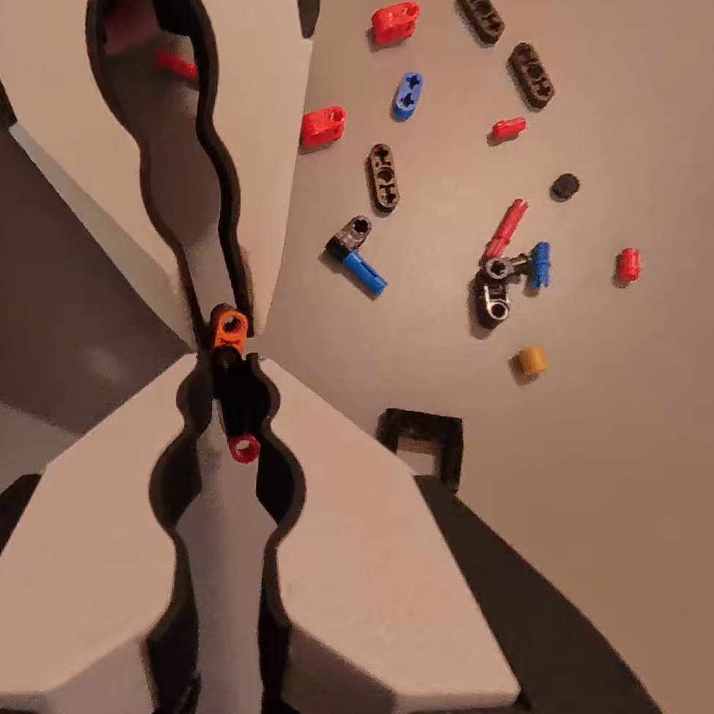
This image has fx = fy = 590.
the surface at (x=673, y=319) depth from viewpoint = 8.8 inches
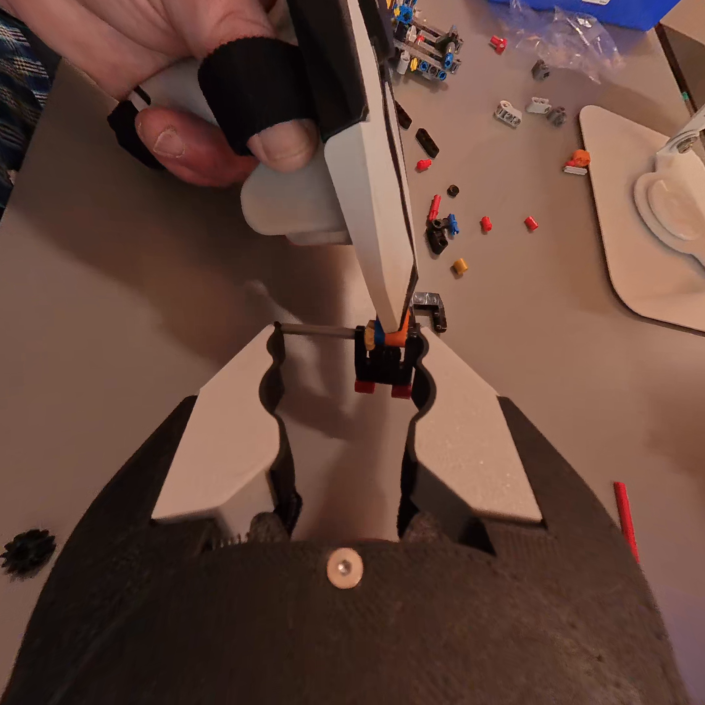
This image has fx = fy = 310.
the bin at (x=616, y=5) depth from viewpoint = 14.0 inches
